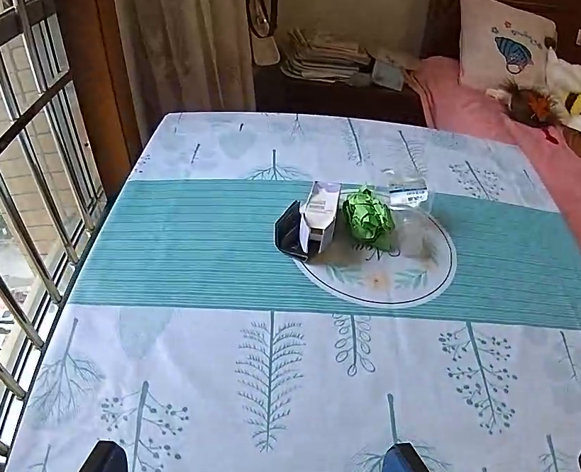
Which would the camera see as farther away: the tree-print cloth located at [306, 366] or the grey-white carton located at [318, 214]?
grey-white carton

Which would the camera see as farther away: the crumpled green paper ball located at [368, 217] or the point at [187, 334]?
crumpled green paper ball located at [368, 217]

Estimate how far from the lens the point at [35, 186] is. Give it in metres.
0.793

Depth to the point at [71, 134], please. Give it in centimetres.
92.8

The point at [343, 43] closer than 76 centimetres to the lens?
no

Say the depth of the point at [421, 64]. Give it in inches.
58.5

